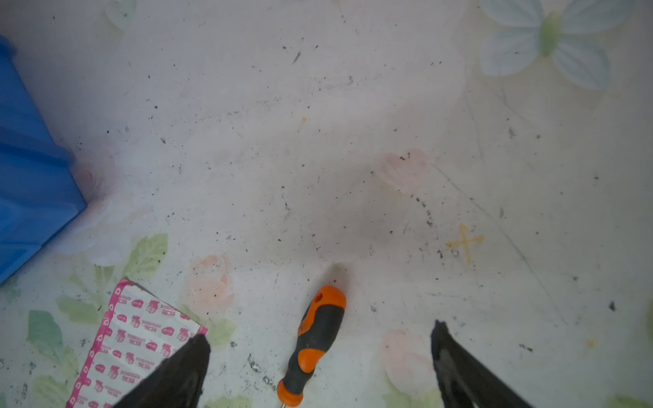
Point <416, 258> is farther from the camera than point <492, 392> by 4.1 in.
A string stretched from point <492, 392> to the screwdriver at <313, 349> would measure 4.3 in.
The screwdriver at <313, 349> sits 5.9 in from the camera.
From the viewpoint of this photo, point <89, 135> is 8.3 in away.
The distance from the camera to point <308, 299> is 6.9 in.
Point <83, 14> and point <416, 258> sit about 14.6 in from each other.
From where the picture was taken, point <552, 103> is about 6.4 in away.
